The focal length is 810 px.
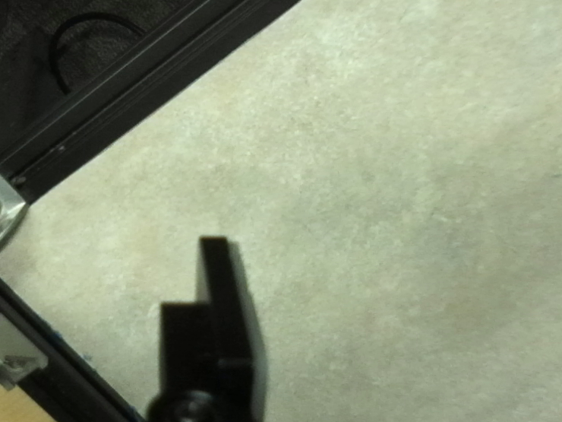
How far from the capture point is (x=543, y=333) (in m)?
0.374

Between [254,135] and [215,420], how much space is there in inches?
8.21

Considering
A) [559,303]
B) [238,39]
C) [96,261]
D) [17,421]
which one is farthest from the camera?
[559,303]

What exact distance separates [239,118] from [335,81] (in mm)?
36

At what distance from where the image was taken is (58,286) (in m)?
0.314

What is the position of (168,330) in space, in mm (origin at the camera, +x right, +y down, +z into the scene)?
(-18, 19, 130)

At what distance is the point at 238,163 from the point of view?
0.308m

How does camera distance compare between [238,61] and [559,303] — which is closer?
[238,61]

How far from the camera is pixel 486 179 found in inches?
13.16

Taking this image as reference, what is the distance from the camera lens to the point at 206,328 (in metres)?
0.123

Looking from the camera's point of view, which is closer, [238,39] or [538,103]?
[238,39]

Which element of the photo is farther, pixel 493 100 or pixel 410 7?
pixel 493 100

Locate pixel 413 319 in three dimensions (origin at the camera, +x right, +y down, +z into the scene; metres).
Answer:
(0.054, 0.046, 0.357)

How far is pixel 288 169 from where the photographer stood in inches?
12.38

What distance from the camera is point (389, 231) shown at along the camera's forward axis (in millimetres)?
335

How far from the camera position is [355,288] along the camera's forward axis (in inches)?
13.54

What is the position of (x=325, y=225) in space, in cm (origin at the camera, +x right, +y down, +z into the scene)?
(1.6, 0.6, 32.8)

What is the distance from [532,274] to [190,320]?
0.254m

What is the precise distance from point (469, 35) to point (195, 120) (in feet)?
0.332

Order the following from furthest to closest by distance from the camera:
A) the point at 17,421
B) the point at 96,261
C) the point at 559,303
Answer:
the point at 559,303, the point at 17,421, the point at 96,261

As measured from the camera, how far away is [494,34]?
1.015 ft

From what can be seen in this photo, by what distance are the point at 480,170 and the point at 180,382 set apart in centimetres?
23.7
